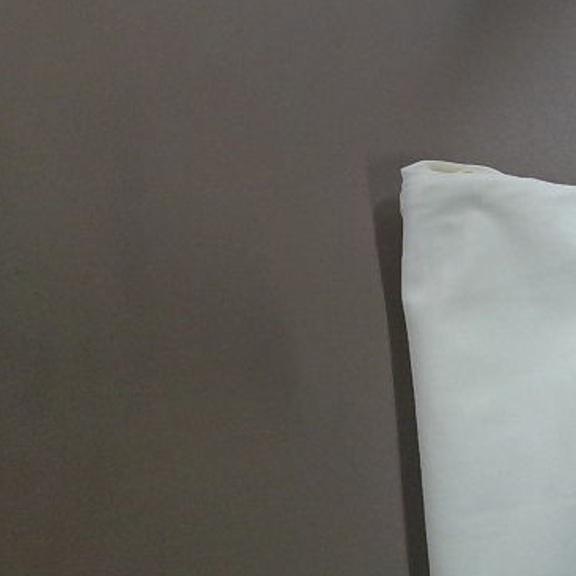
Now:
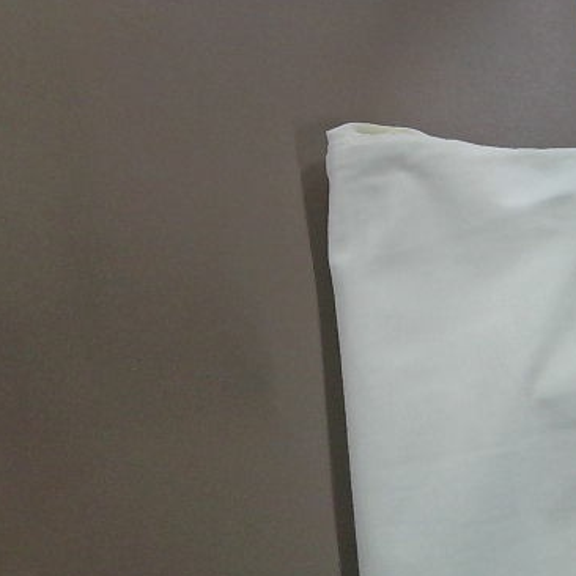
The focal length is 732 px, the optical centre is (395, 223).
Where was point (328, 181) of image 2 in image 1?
[402, 219]
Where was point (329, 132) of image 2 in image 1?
[404, 170]
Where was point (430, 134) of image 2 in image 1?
[504, 172]
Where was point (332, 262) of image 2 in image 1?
[406, 300]
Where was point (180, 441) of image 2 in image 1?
[255, 483]
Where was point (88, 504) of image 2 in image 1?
[165, 545]
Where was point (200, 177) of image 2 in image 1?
[275, 213]
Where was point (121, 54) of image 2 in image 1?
[198, 90]
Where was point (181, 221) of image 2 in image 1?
[257, 258]
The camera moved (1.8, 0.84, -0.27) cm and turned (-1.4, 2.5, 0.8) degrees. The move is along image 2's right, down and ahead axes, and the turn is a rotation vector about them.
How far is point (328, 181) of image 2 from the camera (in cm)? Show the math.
In image 1: (402, 219)
Lens distortion: small
With the camera's turn undone = (402, 219) rotated by (1.4, -2.5, -0.8) degrees = (370, 201)
Parallax in x = 370 - 328 = 42 px
Pixels from centre = 370 - 395 = -25 px
Depth = (focal length · move right - pixels from centre · move ahead) / parallax = (732 · 1.8 - (-25) · (-0.27)) / 42 = (1317.6 - 6.75) / 42 = 1310.85 / 42 = 31.2 cm
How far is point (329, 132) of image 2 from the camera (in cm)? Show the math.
In image 1: (404, 170)
Lens distortion: small
With the camera's turn undone = (404, 170) rotated by (1.4, -2.5, -0.8) degrees = (371, 152)
Parallax in x = 371 - 329 = 42 px
Pixels from centre = 371 - 395 = -24 px
Depth = (focal length · move right - pixels from centre · move ahead) / parallax = (732 · 1.8 - (-24) · (-0.27)) / 42 = (1317.6 - 6.48) / 42 = 1311.12 / 42 = 31.2 cm
